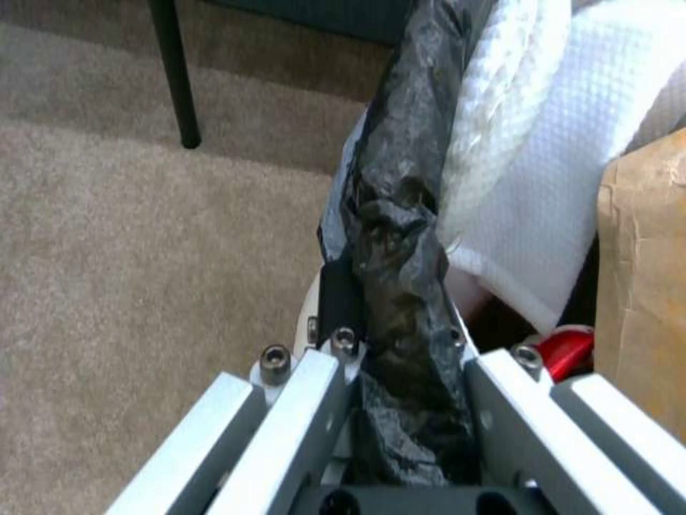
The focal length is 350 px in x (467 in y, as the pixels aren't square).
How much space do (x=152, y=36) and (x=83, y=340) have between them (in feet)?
1.191

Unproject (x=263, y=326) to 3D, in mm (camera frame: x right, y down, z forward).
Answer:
(-94, 62, 410)

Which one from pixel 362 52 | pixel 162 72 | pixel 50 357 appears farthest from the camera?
pixel 362 52

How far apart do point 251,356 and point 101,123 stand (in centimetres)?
31.7

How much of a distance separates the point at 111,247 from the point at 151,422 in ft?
0.540

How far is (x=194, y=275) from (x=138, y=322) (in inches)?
2.76

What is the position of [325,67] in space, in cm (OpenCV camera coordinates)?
(-2.9, -23.6, 58.0)

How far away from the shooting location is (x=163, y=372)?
372 millimetres

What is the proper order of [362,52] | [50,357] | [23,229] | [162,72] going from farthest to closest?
1. [362,52]
2. [162,72]
3. [23,229]
4. [50,357]

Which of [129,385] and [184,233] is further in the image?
[184,233]

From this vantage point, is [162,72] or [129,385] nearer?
[129,385]

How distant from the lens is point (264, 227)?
45.6 cm

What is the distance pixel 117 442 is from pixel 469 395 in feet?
1.231

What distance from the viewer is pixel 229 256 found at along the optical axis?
43.3 cm

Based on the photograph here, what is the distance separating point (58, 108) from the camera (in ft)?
1.503

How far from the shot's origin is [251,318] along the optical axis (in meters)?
0.411

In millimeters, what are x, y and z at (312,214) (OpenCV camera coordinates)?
(-41, -43, 477)

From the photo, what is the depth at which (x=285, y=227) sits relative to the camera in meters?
0.463

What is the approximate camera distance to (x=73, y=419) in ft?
1.119

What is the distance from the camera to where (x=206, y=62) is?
53.5 centimetres

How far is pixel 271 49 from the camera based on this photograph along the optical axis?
0.571 m

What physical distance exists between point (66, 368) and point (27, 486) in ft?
0.267

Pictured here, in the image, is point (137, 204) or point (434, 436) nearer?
point (434, 436)
